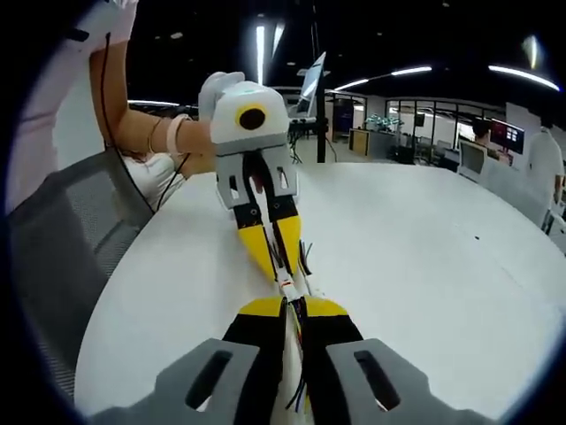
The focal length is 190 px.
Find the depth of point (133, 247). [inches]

8.5 inches

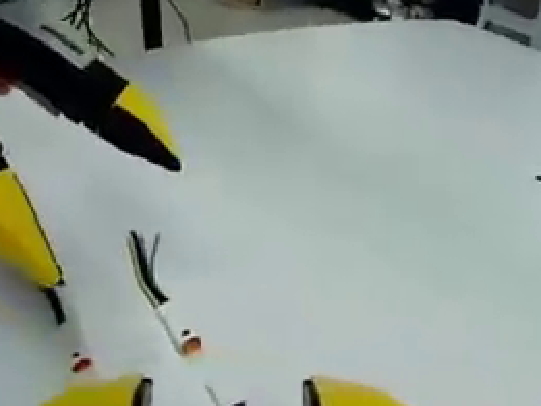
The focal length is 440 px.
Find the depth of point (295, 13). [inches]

170.6 inches

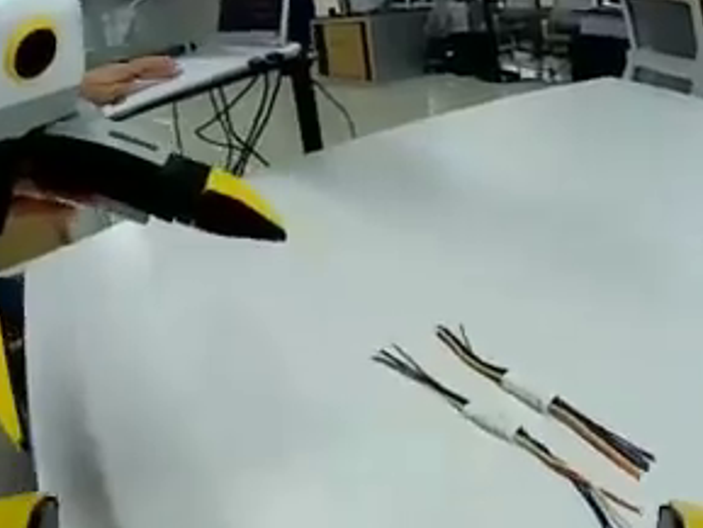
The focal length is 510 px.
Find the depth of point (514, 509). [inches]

8.3 inches

